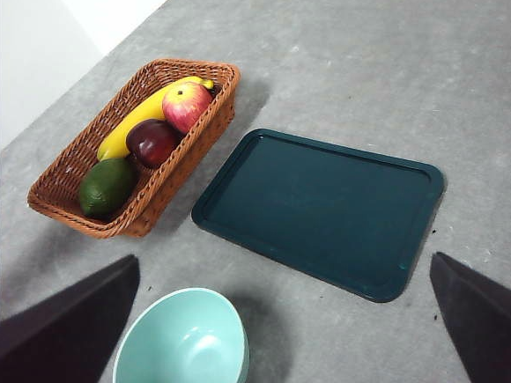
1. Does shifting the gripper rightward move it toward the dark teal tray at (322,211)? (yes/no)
yes
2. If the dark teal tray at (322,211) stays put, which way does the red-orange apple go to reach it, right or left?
right
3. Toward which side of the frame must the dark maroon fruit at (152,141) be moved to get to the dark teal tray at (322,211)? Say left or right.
right
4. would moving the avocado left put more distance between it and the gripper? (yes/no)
yes
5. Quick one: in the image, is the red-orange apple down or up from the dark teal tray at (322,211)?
up
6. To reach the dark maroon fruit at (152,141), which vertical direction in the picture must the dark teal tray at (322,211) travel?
up
